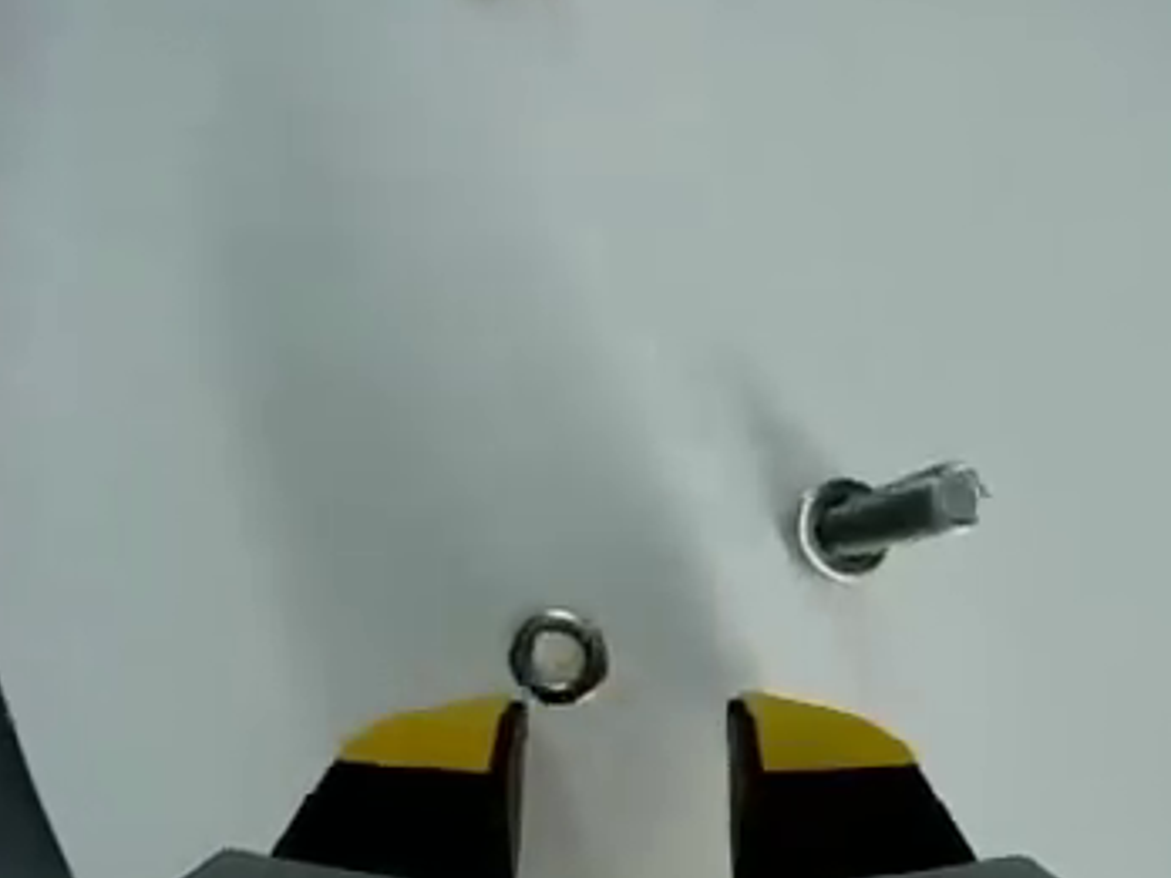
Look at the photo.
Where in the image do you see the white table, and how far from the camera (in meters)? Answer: [1088, 89], 0.176 m
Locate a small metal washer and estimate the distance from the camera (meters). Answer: [553, 657], 0.136 m
